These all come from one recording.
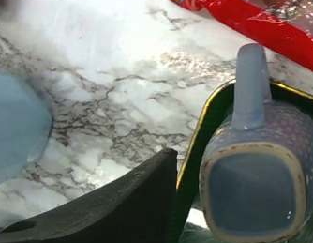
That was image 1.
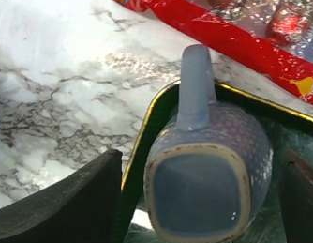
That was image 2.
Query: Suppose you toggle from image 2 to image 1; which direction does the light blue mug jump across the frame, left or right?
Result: right
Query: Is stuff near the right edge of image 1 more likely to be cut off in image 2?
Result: no
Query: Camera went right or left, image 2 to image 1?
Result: left
